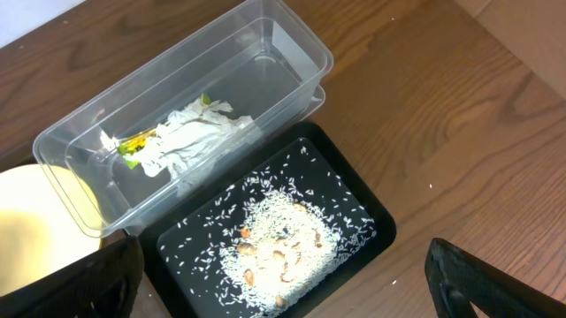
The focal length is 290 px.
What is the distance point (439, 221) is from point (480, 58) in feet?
0.897

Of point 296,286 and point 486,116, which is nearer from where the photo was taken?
point 296,286

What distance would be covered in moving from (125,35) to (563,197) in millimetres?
693

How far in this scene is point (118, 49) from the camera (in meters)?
0.442

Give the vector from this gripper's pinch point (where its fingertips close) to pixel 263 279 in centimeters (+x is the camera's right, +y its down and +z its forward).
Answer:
(-2.1, 11.9, 26.7)

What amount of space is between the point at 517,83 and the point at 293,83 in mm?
353

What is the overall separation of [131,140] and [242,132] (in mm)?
157

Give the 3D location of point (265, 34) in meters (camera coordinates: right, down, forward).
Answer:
(-0.021, -0.174, 0.404)

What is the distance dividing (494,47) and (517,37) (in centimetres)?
3.1

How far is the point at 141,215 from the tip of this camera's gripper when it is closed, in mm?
260

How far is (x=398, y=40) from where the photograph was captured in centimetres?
45.9

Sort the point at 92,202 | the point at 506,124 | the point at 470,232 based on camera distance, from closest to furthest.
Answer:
the point at 92,202 → the point at 470,232 → the point at 506,124

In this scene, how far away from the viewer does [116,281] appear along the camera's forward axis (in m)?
0.082

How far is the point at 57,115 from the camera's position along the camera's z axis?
1.353 ft

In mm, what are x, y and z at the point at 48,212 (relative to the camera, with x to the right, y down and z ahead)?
(-306, 72, 374)

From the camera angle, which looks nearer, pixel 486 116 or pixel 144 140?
pixel 144 140

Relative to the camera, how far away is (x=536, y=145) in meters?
0.420

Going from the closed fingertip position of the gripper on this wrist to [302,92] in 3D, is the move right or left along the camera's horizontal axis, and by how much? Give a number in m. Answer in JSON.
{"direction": "right", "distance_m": 0.027}

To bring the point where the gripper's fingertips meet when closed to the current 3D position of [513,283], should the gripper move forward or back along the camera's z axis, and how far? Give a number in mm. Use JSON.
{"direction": "back", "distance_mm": 31}

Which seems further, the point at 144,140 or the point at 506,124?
the point at 506,124

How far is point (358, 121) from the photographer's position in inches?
16.65

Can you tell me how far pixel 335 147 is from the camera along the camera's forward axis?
0.391 meters

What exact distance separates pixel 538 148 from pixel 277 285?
426 millimetres

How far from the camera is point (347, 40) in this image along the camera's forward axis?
0.458m

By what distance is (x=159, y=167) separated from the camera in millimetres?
379

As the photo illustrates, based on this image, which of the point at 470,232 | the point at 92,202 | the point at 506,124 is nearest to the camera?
the point at 92,202

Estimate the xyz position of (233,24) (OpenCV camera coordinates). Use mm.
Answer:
(-58, -168, 359)
